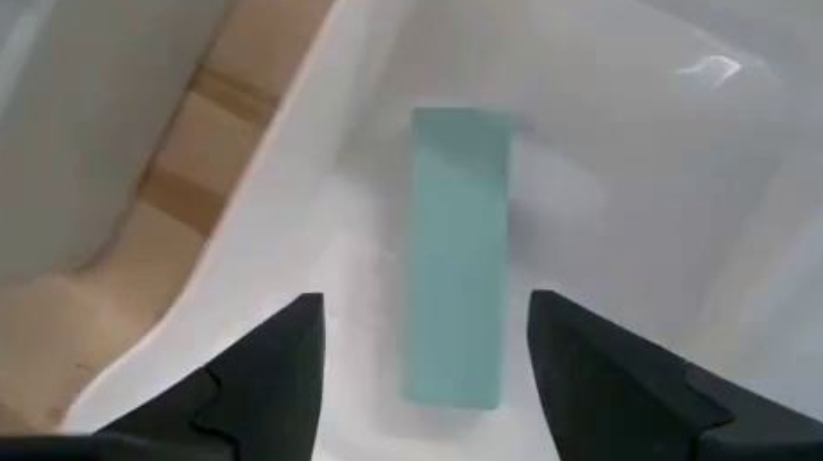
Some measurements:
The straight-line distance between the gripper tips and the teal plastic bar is 0.07 metres.
